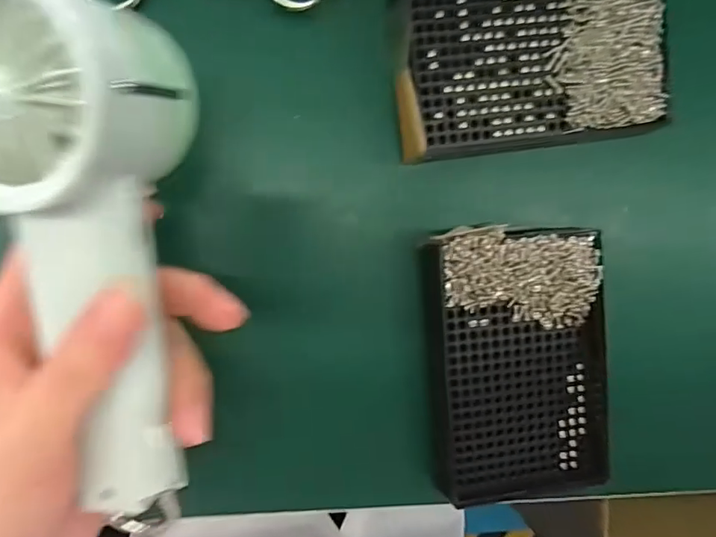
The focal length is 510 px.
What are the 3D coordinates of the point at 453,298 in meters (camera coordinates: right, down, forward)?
(0.048, 0.015, 0.264)

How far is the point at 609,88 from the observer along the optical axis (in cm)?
27.2

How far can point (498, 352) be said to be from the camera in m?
0.276

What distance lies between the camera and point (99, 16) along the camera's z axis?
12.8 centimetres

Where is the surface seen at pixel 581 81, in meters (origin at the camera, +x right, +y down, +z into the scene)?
(0.115, -0.096, 0.270)

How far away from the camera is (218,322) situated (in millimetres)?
170

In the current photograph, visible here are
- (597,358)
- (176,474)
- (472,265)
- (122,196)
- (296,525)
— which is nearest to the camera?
(122,196)

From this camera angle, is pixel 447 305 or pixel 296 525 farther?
pixel 296 525

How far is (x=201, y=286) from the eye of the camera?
0.174 metres

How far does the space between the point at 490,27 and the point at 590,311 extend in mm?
157

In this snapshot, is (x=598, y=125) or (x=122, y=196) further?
(x=598, y=125)

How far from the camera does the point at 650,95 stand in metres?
0.274

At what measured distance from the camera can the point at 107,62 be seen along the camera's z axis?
0.130 metres

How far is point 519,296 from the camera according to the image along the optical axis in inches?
10.57

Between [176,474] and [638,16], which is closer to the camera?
[176,474]

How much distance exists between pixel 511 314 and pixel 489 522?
1046 millimetres

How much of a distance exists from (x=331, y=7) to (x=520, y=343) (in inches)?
7.97

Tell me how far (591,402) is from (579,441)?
0.95 inches

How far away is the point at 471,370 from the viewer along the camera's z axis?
0.895ft

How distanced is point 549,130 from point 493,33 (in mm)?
57

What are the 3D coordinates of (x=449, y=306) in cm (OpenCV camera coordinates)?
(4.7, 2.0, 26.5)

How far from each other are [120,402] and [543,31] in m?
0.262

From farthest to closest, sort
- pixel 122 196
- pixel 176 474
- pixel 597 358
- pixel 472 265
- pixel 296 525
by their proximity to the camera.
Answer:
1. pixel 296 525
2. pixel 597 358
3. pixel 472 265
4. pixel 176 474
5. pixel 122 196
